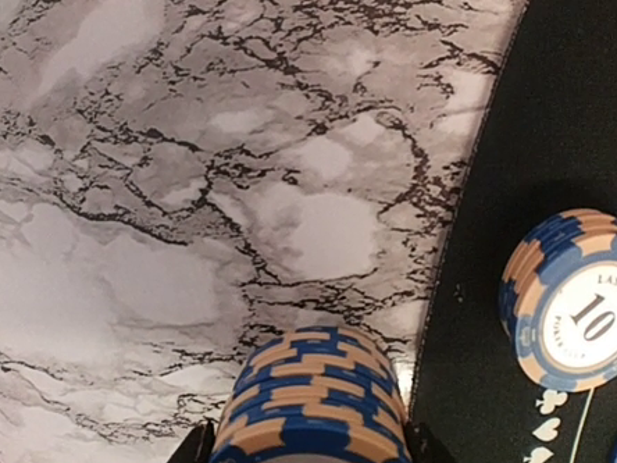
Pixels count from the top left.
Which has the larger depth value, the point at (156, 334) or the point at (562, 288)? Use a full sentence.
For the point at (156, 334) versus the point at (562, 288), the deeper object is the point at (156, 334).

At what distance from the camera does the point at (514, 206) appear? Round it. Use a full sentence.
From the viewpoint of this photo, the point at (514, 206) is 4 inches away.

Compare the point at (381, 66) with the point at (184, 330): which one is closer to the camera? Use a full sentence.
The nearer to the camera, of the point at (381, 66) and the point at (184, 330), is the point at (381, 66).

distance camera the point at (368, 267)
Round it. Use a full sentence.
The z-distance from the camera to the point at (368, 267) is 4 inches.

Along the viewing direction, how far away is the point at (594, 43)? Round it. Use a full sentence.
The point at (594, 43) lies at roughly 3 inches from the camera.

